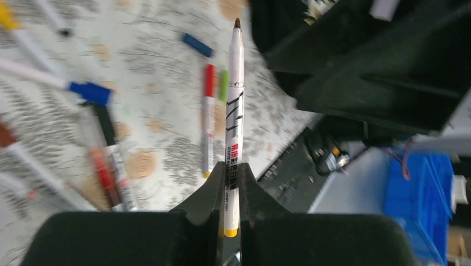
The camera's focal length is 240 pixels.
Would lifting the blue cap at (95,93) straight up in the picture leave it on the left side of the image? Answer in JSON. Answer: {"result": "yes"}
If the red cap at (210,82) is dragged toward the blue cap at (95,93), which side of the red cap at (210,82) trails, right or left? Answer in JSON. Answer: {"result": "right"}
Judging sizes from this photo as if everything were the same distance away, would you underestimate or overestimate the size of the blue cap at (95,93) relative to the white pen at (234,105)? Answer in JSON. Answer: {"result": "underestimate"}
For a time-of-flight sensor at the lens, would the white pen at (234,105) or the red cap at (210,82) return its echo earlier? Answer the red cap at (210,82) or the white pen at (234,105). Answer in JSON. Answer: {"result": "the white pen"}
